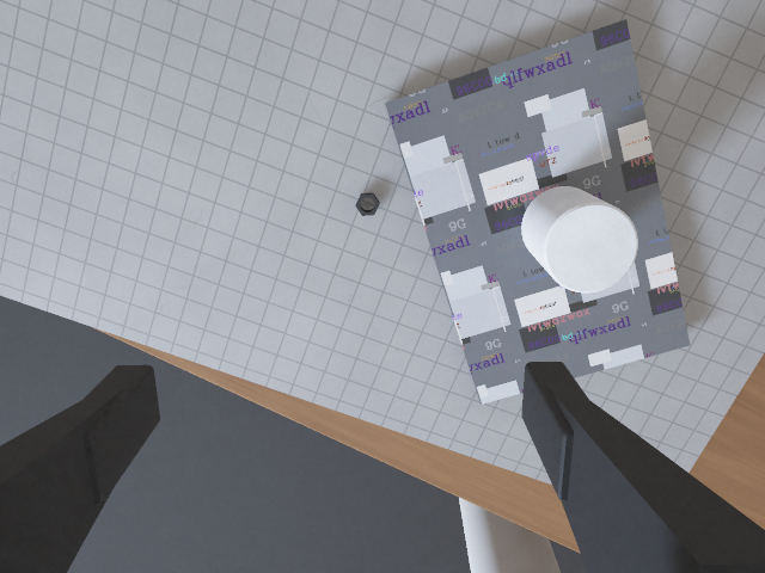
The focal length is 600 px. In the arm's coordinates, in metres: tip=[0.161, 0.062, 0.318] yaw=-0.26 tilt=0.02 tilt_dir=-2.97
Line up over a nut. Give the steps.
Nut: at (367, 211)
Spot straight below the gripper: (372, 212)
Gap right in the image ≈ -0.003 m
Gap up in the image ≈ 0.000 m
Image right, in the arm's axes = (cos(yaw), sin(yaw)) = (cos(-0.26), sin(-0.26)) = (0.966, -0.257)
Image up, in the arm's axes = (-sin(yaw), cos(yaw)) = (0.257, 0.966)
Move = gap right × image right + gap up × image up = -0.003 × (0.966, -0.257) + 0.000 × (0.257, 0.966) = (-0.003, 0.001) m
Goal = tip + move = (0.161, 0.062) + (-0.003, 0.001) = (0.158, 0.063) m
Distance to move = √((-0.003)² + 0.001²) = 0.003 m
Lined up to begin with (within 0.02 m)? 0.003 < 0.02, so yes
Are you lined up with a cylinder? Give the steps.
Cylinder: at (580, 239)
Spot straight below the gripper: (372, 212)
Gap right in the image ≈ 0.107 m
Gap up in the image ≈ -0.003 m
Image right, in the arm's axes = (cos(yaw), sin(yaw)) = (cos(-0.26), sin(-0.26)) = (0.966, -0.257)
Image up, in the arm's axes = (-sin(yaw), cos(yaw)) = (0.257, 0.966)
Move = gap right × image right + gap up × image up = 0.107 × (0.966, -0.257) + (-0.003) × (0.257, 0.966) = (0.103, -0.030) m
Goal = tip + move = (0.161, 0.062) + (0.103, -0.030) = (0.264, 0.032) m
Distance to move = √(0.103² + (-0.030)²) = 0.107 m
Lined up (within 0.02 m)? 0.107 ≥ 0.02, so no
